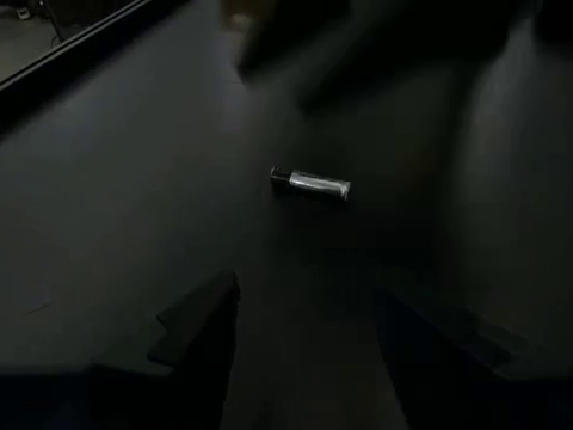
The point at (160, 344) has a depth from the camera of 6.4 centimeters.
The distance from the camera to the point at (474, 103) is 27.0 centimeters.
The distance from the camera to the point at (65, 258) comes out to 19.5 centimeters.
